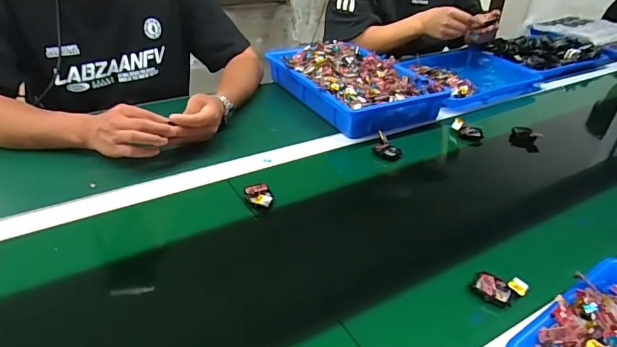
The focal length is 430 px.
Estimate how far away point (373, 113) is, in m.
0.897
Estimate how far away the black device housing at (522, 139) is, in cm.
84.2
